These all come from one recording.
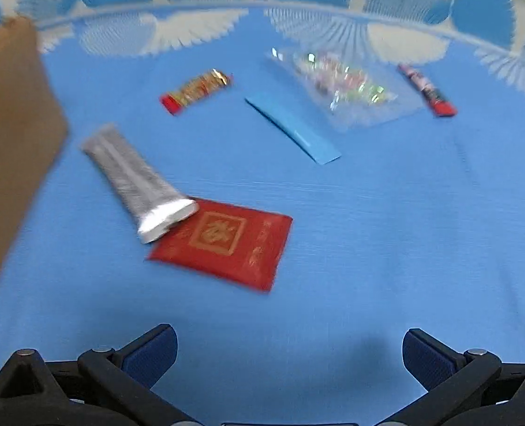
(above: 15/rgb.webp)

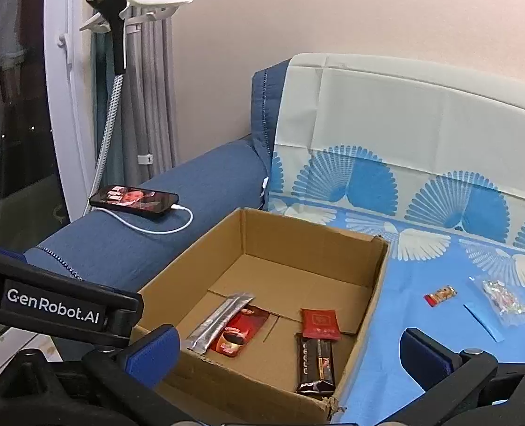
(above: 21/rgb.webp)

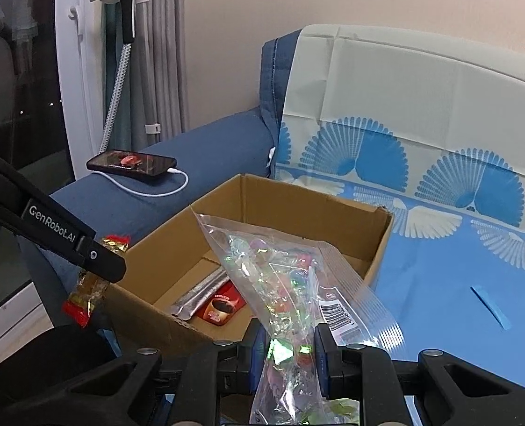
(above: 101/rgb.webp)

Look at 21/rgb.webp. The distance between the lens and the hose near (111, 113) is 0.88m.
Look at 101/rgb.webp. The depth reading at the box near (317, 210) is 0.58m.
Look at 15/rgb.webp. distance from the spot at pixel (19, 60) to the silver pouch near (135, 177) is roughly 0.14m
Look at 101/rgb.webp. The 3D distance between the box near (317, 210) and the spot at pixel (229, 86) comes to 0.74m.
